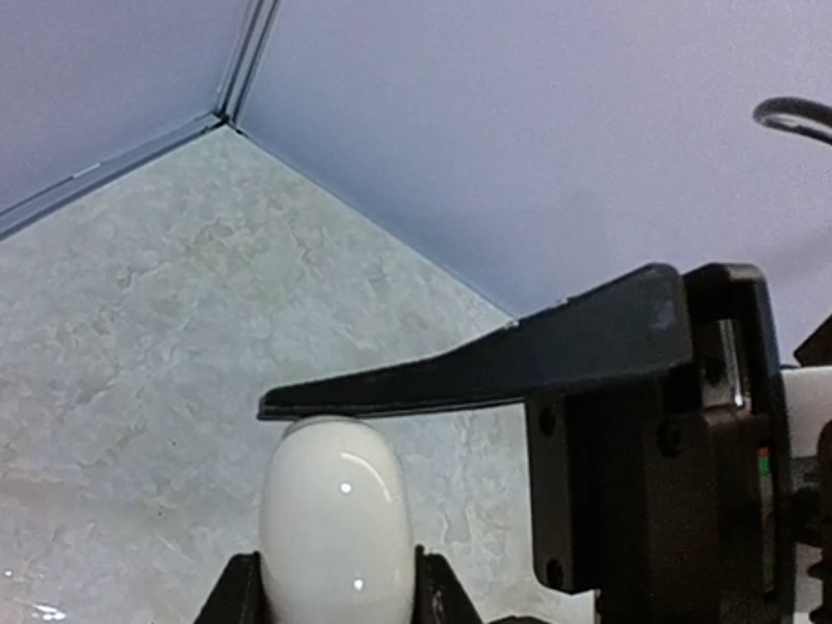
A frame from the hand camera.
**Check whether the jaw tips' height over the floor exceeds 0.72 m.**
No.

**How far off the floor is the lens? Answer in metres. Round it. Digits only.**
0.45

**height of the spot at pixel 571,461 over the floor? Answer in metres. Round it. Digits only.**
0.35

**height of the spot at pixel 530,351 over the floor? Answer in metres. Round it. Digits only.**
0.39

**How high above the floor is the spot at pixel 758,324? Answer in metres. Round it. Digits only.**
0.40

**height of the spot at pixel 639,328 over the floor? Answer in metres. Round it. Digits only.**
0.40

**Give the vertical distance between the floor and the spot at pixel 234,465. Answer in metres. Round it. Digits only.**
0.00

